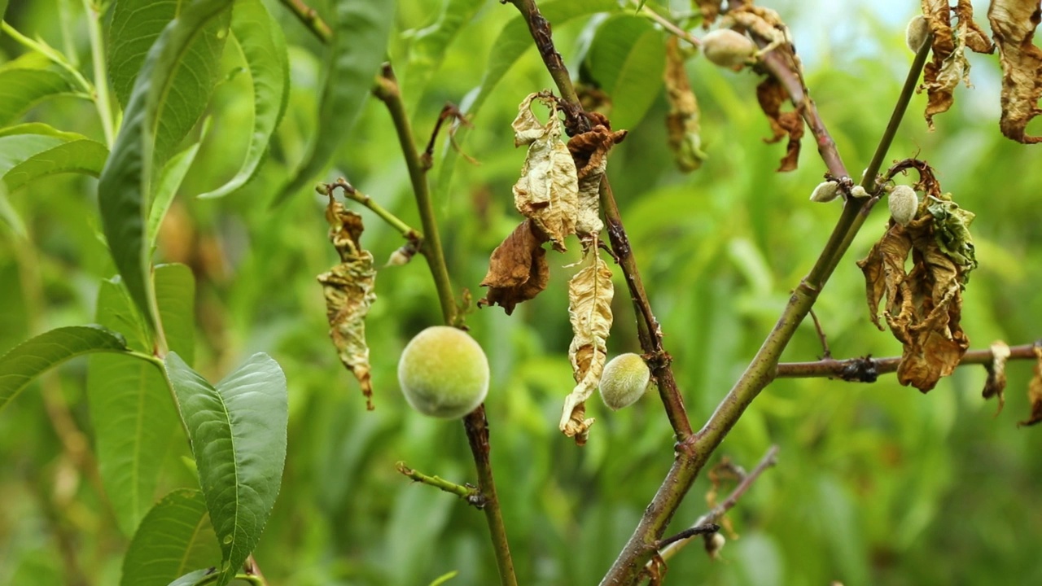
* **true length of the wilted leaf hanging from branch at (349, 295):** 71 millimetres
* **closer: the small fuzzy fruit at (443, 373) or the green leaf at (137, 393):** The small fuzzy fruit
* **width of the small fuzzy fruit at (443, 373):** 29 millimetres
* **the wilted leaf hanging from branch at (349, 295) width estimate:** 16 millimetres
